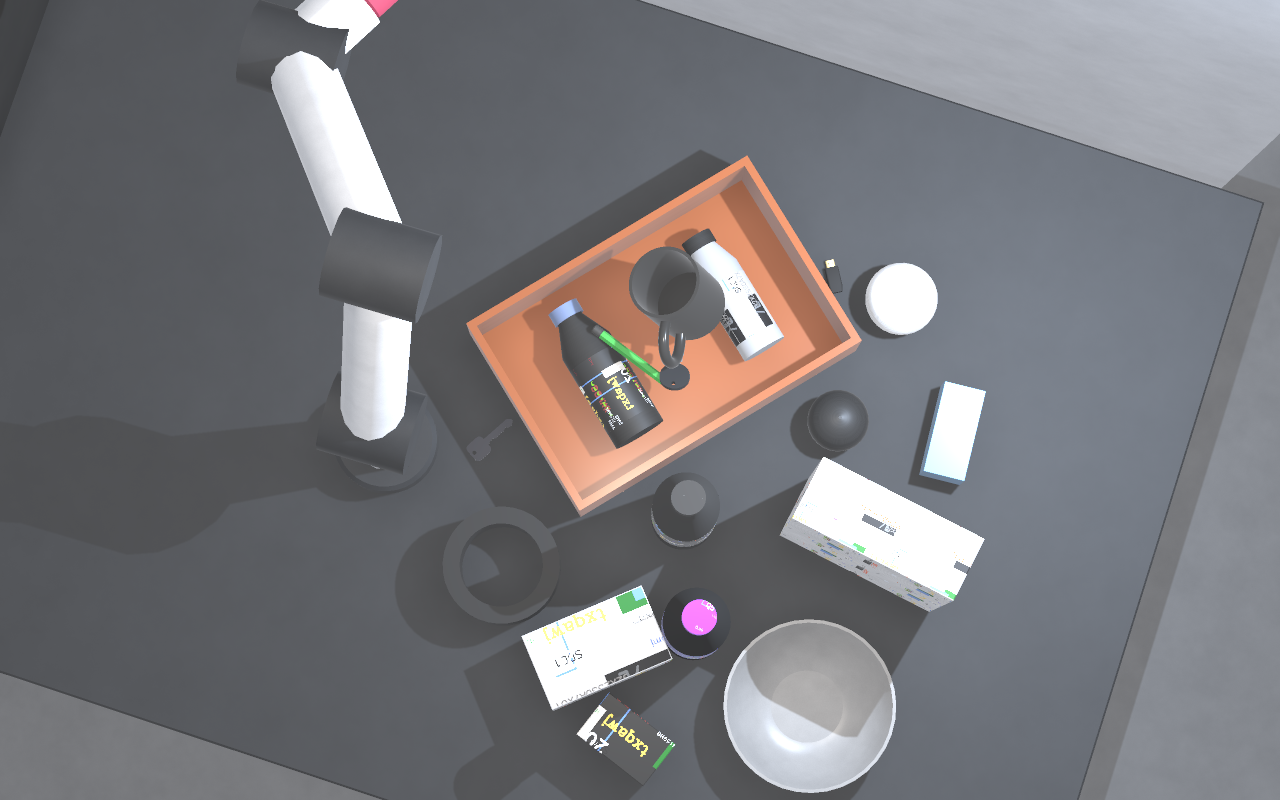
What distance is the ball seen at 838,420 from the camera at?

2.88 metres.

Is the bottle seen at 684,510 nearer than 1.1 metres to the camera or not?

Nope.

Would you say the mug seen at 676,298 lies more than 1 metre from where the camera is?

Yep.

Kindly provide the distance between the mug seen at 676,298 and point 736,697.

0.37 metres.

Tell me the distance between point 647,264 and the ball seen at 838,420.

0.23 metres.

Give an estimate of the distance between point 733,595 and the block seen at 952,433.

0.25 metres.

